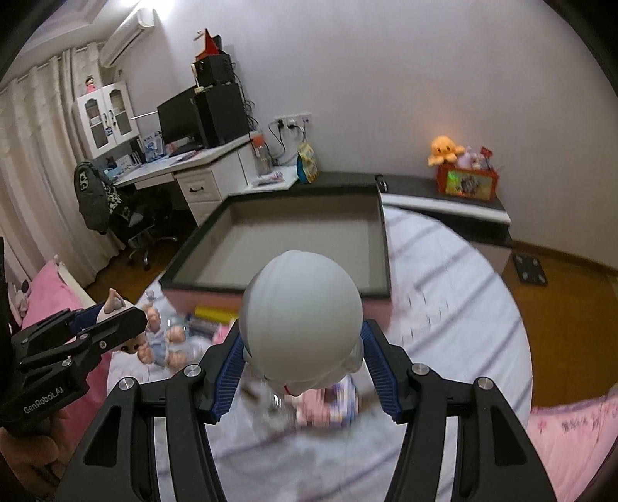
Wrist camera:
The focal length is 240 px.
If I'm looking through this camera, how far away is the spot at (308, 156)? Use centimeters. 129.0 centimeters
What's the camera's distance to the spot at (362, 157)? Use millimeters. 1299 millimeters
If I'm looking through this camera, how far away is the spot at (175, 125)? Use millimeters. 1380 millimeters
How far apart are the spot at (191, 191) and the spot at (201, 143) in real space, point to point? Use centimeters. 41.5 centimeters
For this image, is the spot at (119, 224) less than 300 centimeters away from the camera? yes
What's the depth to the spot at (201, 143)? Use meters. 1.362 meters
